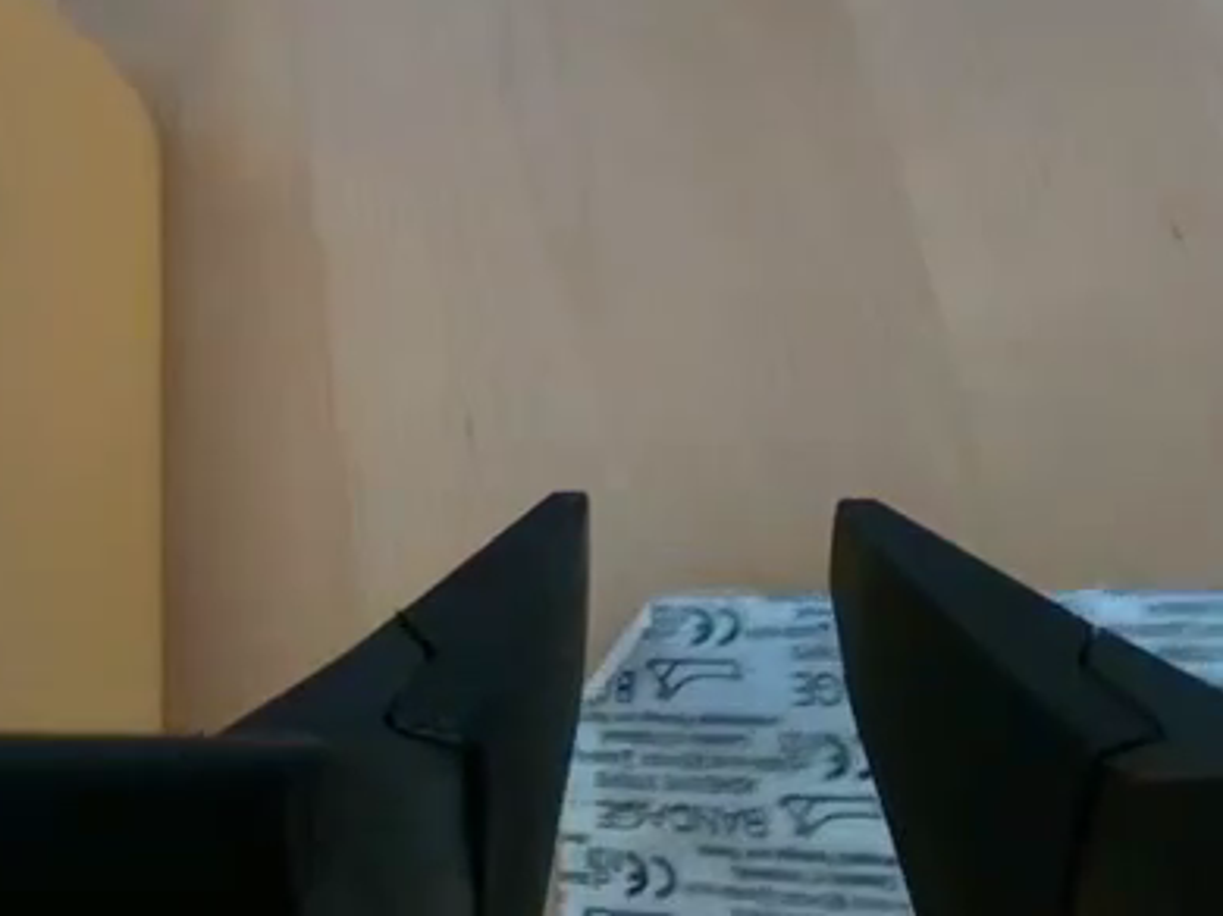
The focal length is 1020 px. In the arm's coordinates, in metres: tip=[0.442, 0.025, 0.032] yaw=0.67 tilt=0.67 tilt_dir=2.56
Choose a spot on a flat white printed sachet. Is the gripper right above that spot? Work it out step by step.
Flat white printed sachet: at (707, 707)
Going straight down, the gripper lands at: (747, 563)
Error right in the picture ≈ -0.006 m
Error up in the picture ≈ -0.019 m
Picture right, in the arm's axes = (cos(yaw), sin(yaw)) = (cos(0.67), sin(0.67)) = (0.784, 0.621)
Picture up, in the arm's axes = (-sin(yaw), cos(yaw)) = (-0.621, 0.784)
Move = error right · picture right + error up · picture up = -0.006 · (0.784, 0.621) + (-0.019) · (-0.621, 0.784) = (0.007, -0.019) m
New position = tip + move = (0.442, 0.025) + (0.007, -0.019) = (0.449, 0.006) m
Distance to move = √(0.007² + (-0.019)²) = 0.02025 m
Lined up (within 0.02 m)? 0.02025 ≥ 0.02, so no
